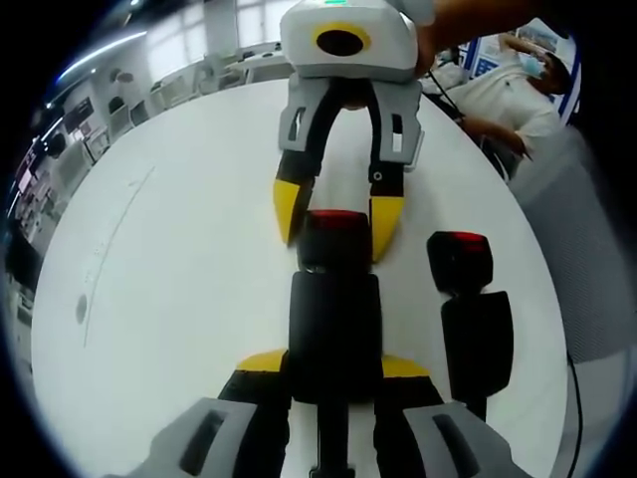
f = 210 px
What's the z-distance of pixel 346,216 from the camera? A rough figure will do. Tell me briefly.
The camera is separated from pixel 346,216 by 15 cm.
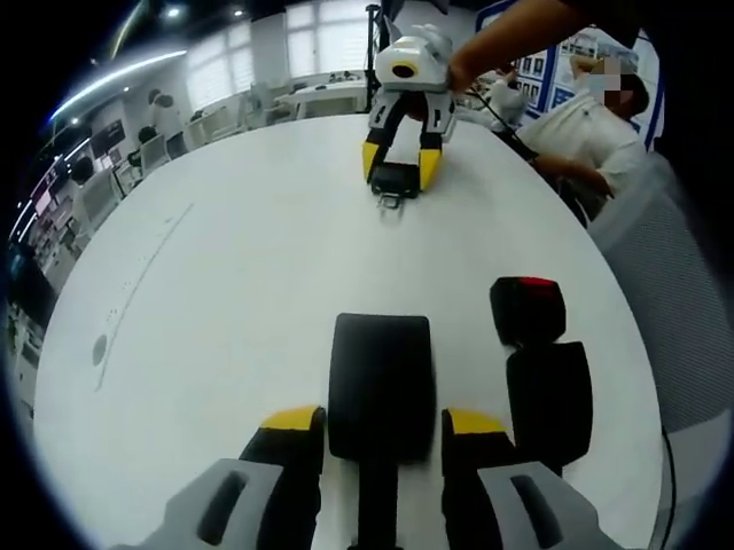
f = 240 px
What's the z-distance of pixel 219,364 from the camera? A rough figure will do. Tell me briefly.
The camera is separated from pixel 219,364 by 14 cm.
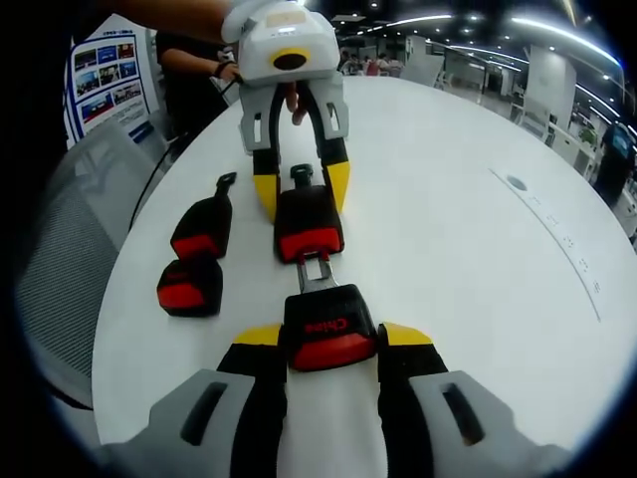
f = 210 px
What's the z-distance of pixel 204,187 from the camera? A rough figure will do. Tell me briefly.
The camera is separated from pixel 204,187 by 27 cm.
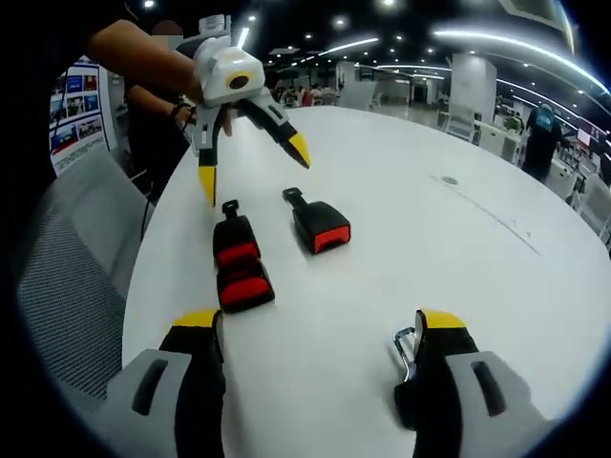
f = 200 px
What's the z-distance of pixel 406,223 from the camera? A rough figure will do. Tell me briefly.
The camera is separated from pixel 406,223 by 25 cm.
